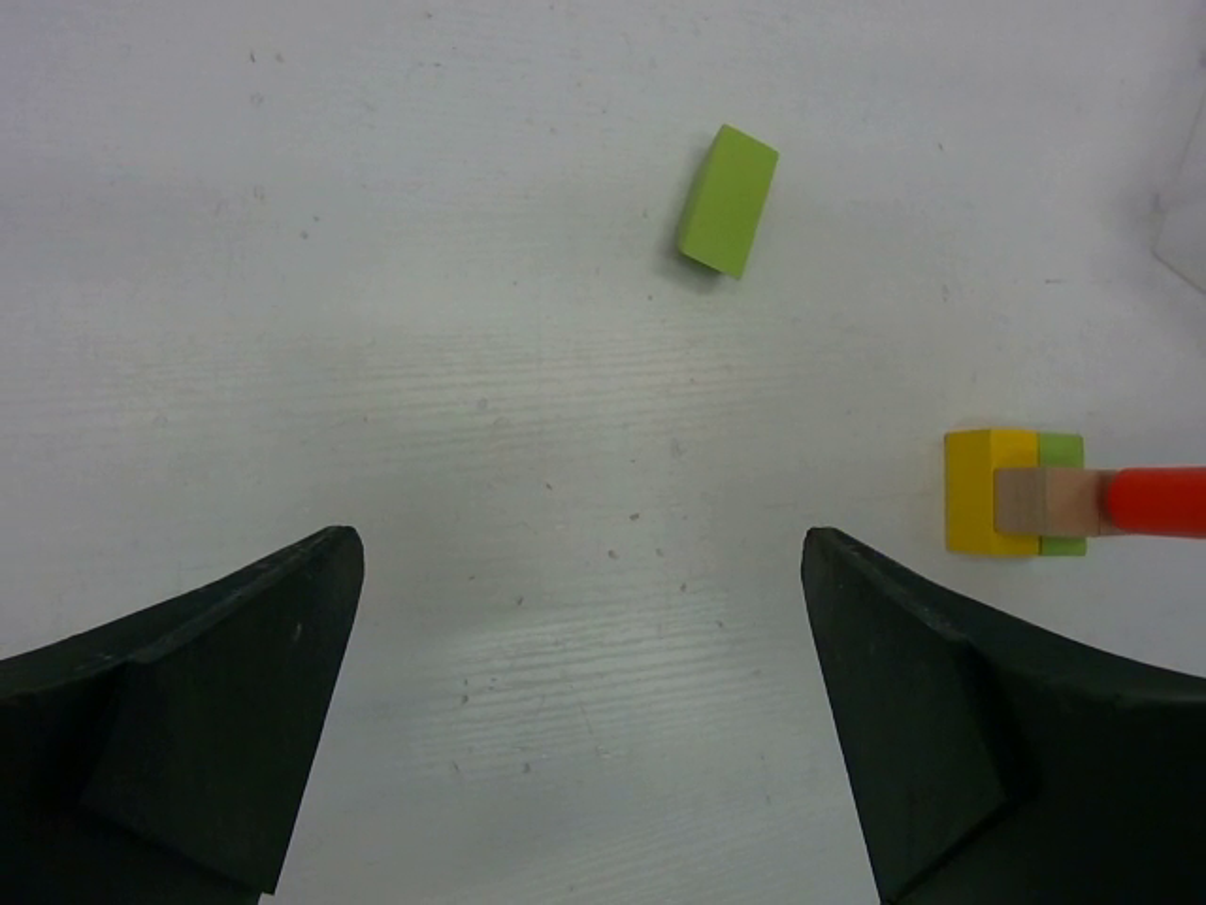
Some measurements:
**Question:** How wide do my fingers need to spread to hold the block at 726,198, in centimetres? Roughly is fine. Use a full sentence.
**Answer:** Width-wise, the block at 726,198 comes in at 3cm.

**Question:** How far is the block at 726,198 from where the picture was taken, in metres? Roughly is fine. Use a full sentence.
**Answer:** Along the camera's viewing axis, the block at 726,198 is 0.26m out.

